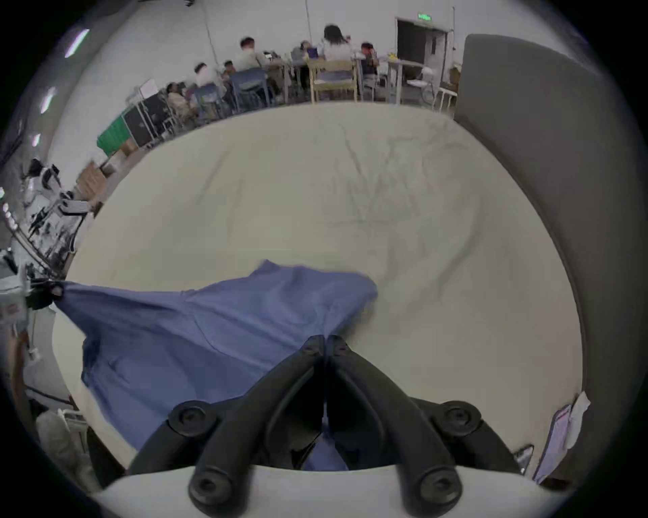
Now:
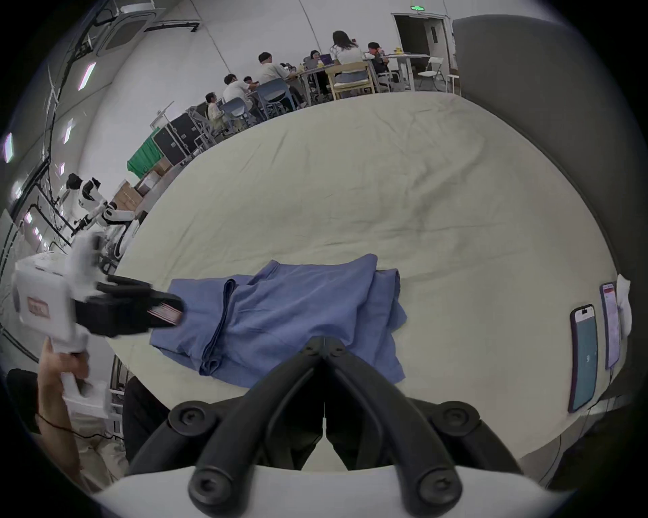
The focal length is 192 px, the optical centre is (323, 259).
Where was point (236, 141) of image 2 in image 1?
[184, 145]
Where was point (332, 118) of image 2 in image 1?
[285, 133]
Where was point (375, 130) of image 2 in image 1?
[328, 166]
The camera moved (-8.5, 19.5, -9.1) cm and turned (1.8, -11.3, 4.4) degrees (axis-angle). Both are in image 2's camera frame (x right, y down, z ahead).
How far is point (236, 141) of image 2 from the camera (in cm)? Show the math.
In image 1: (184, 145)
Lens distortion: too large to triangulate
Depth ≈ 95.3 cm
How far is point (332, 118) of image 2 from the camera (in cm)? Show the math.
In image 1: (285, 133)
Lens distortion: too large to triangulate
Depth ≈ 67.2 cm
